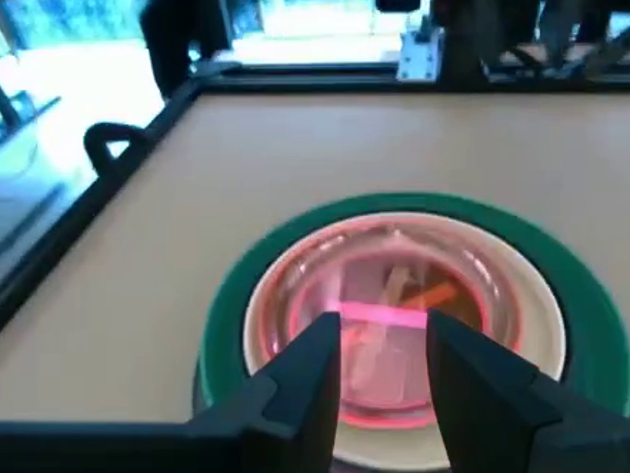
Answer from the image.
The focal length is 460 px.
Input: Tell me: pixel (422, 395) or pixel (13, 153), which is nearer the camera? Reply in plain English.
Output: Pixel (422, 395) is in front.
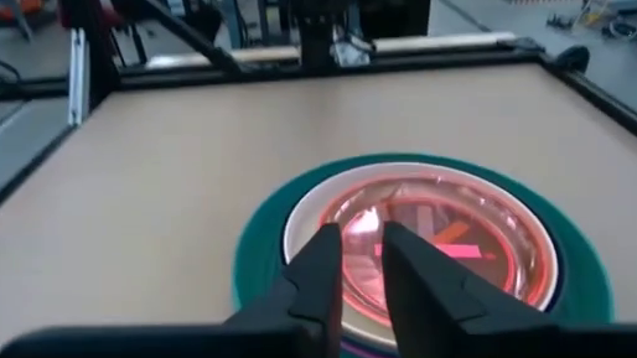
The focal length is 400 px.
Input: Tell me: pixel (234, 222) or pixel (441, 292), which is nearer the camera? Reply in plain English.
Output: Pixel (441, 292) is in front.
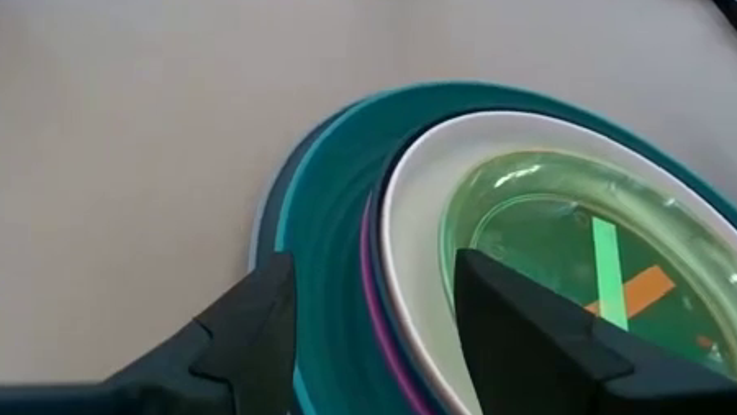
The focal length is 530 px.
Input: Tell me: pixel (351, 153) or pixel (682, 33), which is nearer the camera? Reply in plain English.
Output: Pixel (351, 153) is in front.
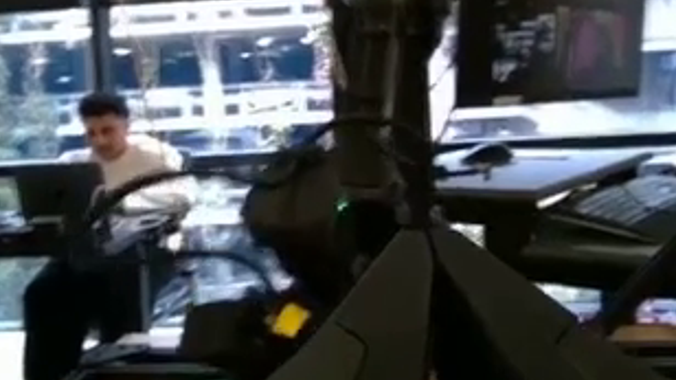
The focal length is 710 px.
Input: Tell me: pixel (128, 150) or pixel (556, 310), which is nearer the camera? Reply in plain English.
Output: Pixel (556, 310) is in front.
